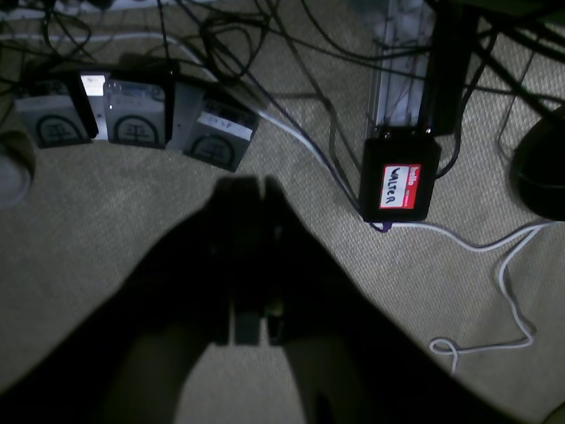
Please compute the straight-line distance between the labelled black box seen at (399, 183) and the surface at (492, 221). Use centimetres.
About 26.4 centimetres
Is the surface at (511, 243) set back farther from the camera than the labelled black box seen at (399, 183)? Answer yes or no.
Yes
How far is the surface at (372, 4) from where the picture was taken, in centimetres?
About 48.2 centimetres
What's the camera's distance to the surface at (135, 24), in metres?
About 0.517 metres
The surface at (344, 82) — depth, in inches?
About 23.3 inches
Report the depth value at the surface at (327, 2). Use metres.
About 0.527 metres
